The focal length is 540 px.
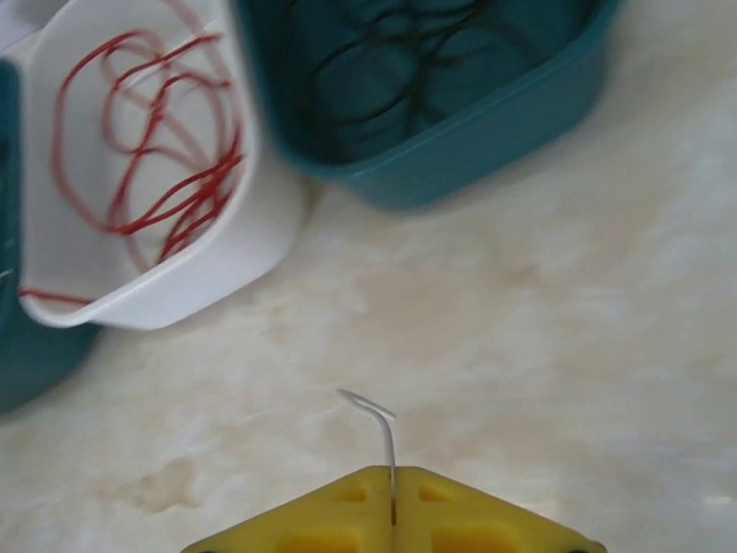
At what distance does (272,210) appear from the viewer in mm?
270

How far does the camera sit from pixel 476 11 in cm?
29.2

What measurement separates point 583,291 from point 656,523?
93mm

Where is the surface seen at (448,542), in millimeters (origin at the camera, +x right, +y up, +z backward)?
(11, -35, -70)

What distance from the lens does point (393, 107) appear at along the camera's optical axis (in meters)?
0.297

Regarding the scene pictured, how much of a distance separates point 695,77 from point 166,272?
255mm

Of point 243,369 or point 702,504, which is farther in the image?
point 243,369

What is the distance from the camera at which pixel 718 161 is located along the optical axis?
0.220 meters

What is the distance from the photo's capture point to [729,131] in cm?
22.2

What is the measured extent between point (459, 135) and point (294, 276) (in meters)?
0.130

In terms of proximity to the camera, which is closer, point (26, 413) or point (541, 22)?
point (541, 22)

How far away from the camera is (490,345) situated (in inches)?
9.42

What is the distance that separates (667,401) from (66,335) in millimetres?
321

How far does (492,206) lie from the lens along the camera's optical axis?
10.25 inches

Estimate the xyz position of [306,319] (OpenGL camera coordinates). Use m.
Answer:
(-0.033, -0.023, -0.288)

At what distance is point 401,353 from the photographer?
0.844 feet

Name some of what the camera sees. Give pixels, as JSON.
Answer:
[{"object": "white cable", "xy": [384, 430]}]

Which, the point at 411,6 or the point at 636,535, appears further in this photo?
the point at 411,6
